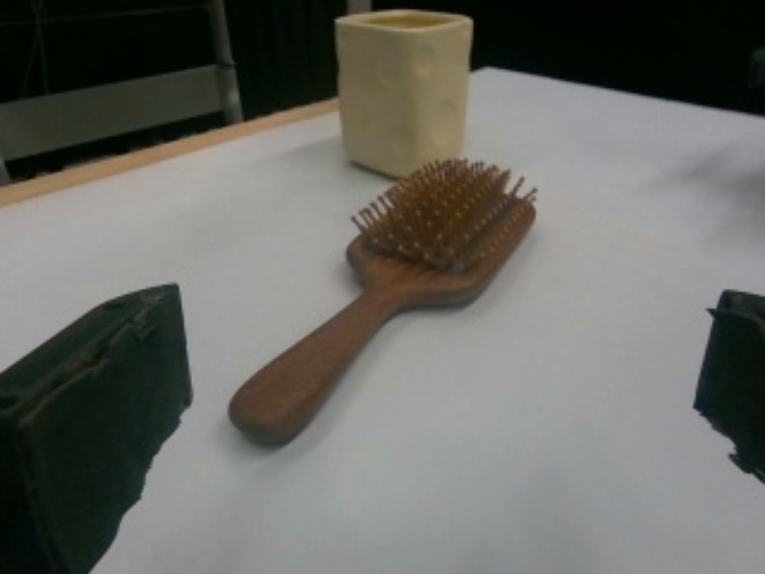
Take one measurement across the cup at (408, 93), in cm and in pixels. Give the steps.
Physical size ≈ 9.9 cm
Opposite edges: (338, 93), (467, 93)
Size in the image = 467 − 338 = 129 px
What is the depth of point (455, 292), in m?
0.260
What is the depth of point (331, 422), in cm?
20.9
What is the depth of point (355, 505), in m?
0.179
